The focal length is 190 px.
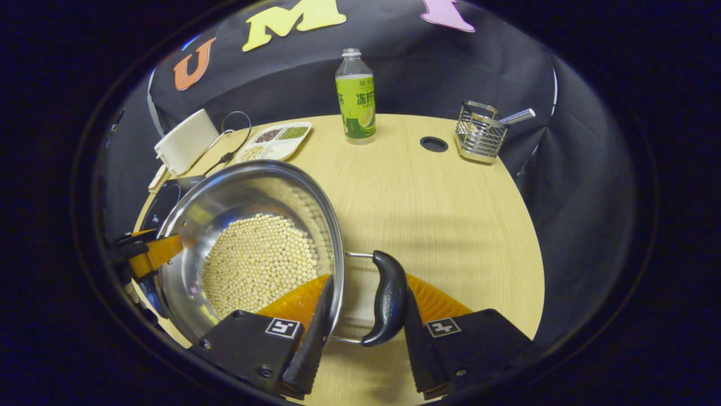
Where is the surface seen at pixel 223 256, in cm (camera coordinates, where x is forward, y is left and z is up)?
(18.9, 19.5, -7.7)

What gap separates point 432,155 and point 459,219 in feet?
0.498

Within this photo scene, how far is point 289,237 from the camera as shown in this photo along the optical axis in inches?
8.19

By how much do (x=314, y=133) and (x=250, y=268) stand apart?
34.3cm

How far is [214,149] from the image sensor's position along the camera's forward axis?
1.357 feet

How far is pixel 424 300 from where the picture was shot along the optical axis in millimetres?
94

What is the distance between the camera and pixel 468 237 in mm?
198

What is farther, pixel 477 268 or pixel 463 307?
pixel 477 268

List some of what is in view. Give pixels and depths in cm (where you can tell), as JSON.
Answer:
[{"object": "table", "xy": [450, 214], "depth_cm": 22.2}, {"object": "wire holder", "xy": [479, 135]}]

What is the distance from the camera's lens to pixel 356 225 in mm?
225

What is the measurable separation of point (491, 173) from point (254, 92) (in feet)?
2.413

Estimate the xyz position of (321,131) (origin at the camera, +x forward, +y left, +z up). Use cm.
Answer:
(38.3, 9.6, 20.6)

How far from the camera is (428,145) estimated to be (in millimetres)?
323

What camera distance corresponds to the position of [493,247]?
0.601ft

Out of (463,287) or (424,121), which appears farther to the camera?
(424,121)

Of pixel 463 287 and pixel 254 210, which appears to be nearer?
pixel 463 287

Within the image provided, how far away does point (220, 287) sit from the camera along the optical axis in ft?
0.522

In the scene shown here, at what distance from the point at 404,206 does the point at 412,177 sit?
6.5cm
